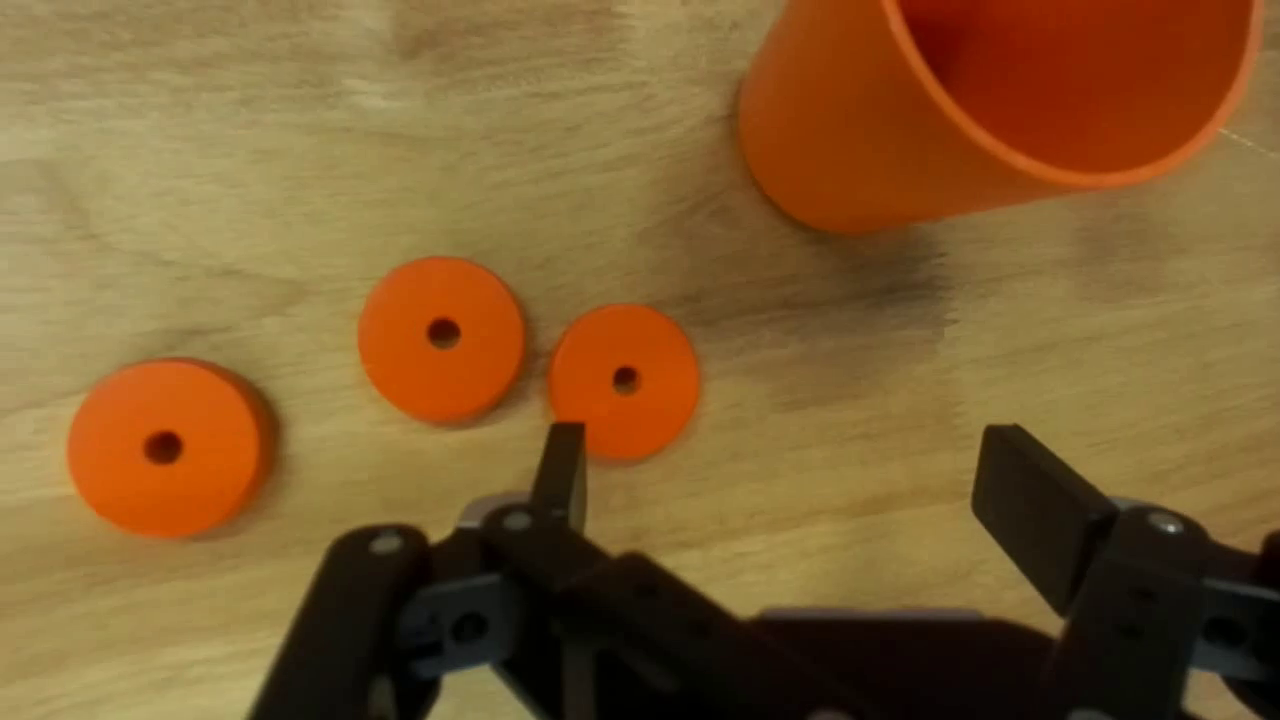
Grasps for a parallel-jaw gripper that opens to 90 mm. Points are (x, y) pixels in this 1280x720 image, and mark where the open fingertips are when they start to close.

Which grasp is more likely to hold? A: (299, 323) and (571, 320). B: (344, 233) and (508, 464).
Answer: B

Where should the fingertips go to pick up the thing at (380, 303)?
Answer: [[334, 457], [545, 231]]

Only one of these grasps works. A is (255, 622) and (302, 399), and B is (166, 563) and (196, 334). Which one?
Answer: B

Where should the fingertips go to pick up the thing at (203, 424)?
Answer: [[158, 311], [205, 581]]

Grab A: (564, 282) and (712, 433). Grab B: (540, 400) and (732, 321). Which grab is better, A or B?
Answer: A

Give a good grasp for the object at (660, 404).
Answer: [[539, 275], [715, 462]]

